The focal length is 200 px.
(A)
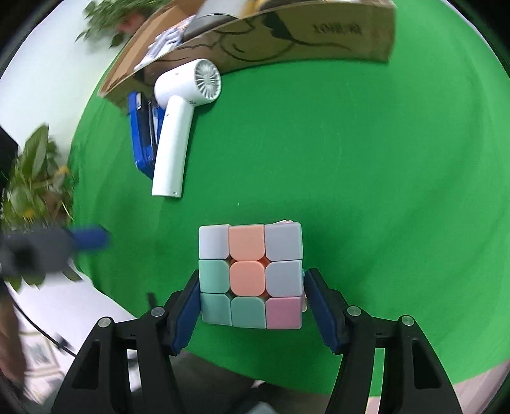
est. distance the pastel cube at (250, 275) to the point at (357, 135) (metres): 0.143
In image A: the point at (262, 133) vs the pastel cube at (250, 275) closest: pastel cube at (250, 275)
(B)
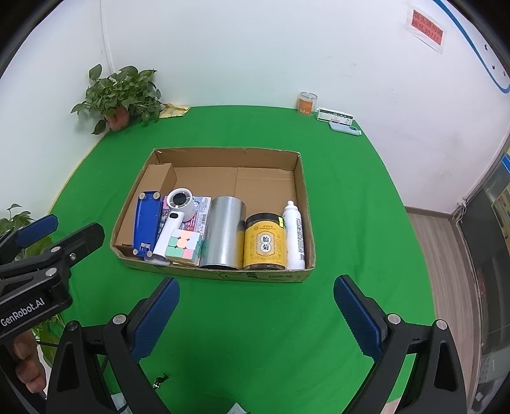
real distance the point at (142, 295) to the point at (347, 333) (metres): 0.501
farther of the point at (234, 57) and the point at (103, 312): point at (234, 57)
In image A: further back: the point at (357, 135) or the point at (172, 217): point at (172, 217)
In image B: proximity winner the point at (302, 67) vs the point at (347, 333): point at (347, 333)
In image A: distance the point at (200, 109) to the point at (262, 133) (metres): 0.092
